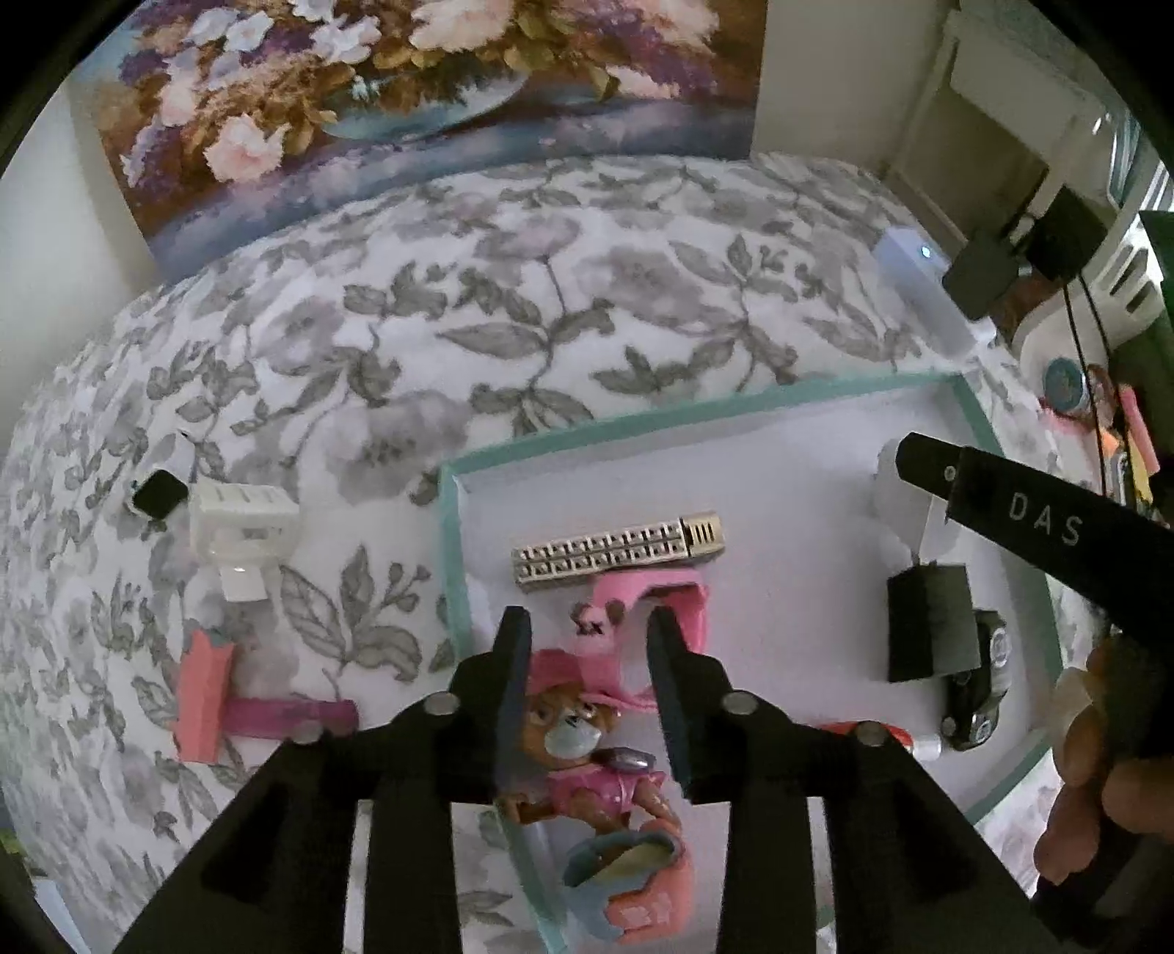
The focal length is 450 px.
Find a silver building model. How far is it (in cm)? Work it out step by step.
Location: (616, 551)
Opposite edges: (513, 569), (722, 533)
Size in pixels = √((722 − 513)² + (569 − 533)²) = 212 px
Real size ≈ 7.9 cm
Distance = focal length × real size ÷ size in pixels = 450 × 7.9 ÷ 212 = 16.8 cm
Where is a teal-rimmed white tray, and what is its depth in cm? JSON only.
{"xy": [450, 557], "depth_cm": 15.8}
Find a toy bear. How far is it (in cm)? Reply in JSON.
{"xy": [587, 734], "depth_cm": 12.6}
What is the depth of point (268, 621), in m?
0.172
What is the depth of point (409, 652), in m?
0.170
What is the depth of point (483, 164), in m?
0.288
